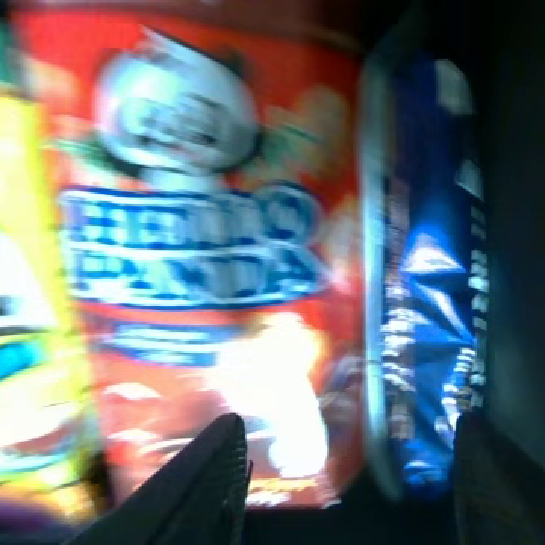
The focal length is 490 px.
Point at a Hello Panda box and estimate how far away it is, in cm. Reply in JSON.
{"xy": [196, 91], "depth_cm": 9.9}
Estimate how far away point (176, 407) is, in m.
0.121
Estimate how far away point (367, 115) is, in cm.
11.2
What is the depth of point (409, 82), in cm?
11.1
